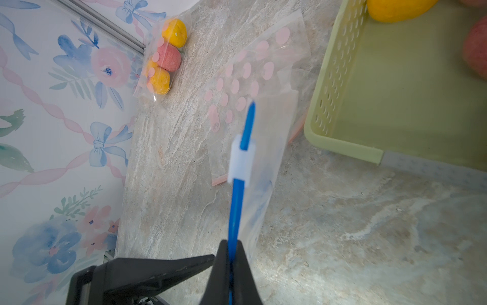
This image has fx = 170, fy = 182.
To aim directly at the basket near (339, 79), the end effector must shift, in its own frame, up.
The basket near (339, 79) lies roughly 9 inches from the fingertips.
